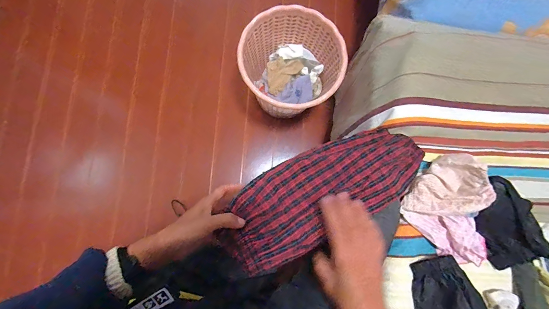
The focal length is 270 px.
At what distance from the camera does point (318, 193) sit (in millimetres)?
447

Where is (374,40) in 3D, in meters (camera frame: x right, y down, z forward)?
(0.220, -0.251, 0.603)

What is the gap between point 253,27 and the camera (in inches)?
27.68

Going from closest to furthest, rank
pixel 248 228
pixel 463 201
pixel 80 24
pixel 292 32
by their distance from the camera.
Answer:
1. pixel 248 228
2. pixel 463 201
3. pixel 292 32
4. pixel 80 24

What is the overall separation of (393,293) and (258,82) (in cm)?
66.4

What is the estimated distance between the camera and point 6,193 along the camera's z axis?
0.843 meters

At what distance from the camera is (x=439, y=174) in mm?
485

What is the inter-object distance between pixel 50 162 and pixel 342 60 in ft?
3.168

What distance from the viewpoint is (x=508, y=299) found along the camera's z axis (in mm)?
479

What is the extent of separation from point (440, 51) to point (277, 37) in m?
0.431

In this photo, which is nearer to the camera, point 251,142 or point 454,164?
point 454,164

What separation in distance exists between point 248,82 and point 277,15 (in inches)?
7.62

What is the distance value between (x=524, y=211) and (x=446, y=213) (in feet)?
0.527

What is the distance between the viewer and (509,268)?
1.639 ft

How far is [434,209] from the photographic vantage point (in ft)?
1.506

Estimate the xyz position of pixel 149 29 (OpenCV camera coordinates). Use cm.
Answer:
(-42.1, -41.9, 92.5)

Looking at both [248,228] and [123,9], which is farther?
[123,9]

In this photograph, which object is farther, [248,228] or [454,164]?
[454,164]

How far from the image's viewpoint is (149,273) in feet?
1.153

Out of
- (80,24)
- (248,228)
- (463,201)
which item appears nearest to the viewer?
(248,228)

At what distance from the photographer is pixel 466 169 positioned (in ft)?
1.497

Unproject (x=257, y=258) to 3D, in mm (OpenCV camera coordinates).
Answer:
(-24, 148, 391)

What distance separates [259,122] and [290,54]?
0.234 metres
